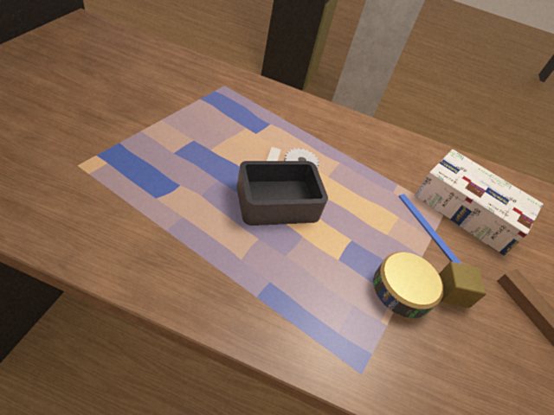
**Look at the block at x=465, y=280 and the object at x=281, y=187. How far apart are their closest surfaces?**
0.185 metres

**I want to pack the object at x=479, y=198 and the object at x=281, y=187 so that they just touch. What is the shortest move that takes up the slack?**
0.184 metres

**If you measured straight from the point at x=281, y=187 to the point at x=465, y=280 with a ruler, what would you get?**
0.288 metres

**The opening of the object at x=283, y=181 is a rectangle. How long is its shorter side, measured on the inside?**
0.072 metres

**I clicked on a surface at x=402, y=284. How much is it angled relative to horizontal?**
0°

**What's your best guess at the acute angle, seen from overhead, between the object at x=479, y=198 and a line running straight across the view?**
41°

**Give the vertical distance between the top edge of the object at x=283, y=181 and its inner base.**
0.037 metres

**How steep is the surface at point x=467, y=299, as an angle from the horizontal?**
90°

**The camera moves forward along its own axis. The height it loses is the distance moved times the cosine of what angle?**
43°

